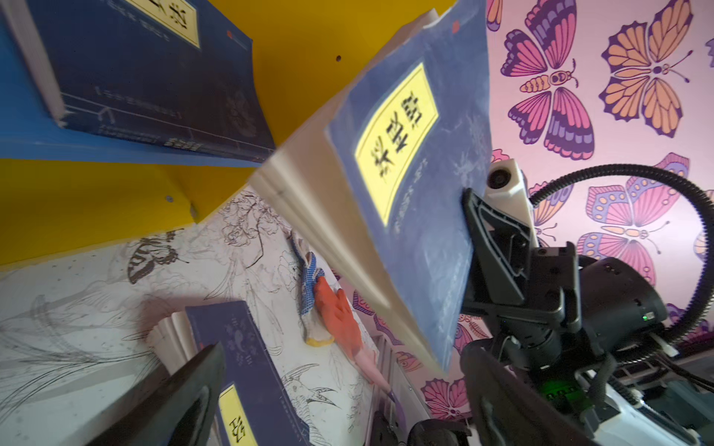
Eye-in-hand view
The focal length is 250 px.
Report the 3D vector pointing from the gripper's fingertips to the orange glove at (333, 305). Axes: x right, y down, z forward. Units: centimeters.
(-1.8, 10.8, 39.0)
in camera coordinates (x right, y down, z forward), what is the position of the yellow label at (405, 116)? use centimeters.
(3.0, -4.5, 11.8)
